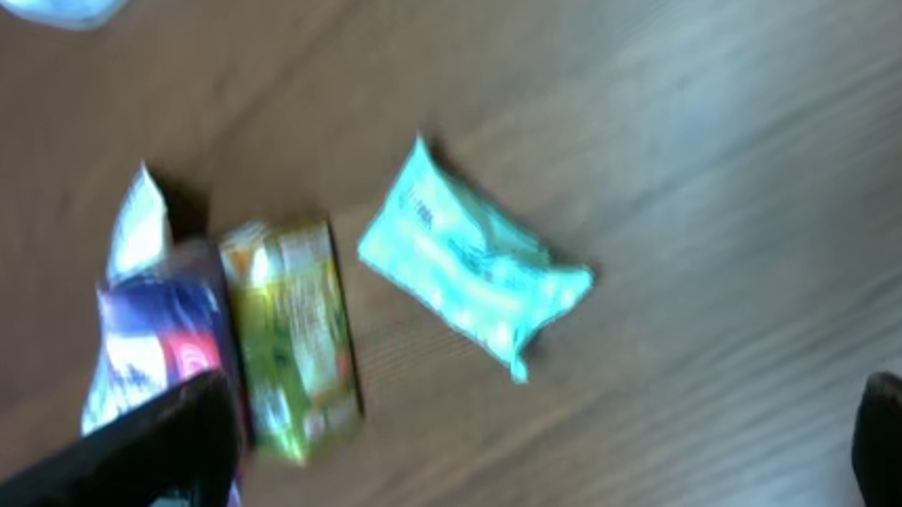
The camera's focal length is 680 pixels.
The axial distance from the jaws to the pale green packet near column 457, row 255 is 246mm.
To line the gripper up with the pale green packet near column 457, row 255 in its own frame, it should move 48mm left and 132mm down.
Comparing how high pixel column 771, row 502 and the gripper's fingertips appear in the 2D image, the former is lower.
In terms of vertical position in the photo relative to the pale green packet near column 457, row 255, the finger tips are further down.
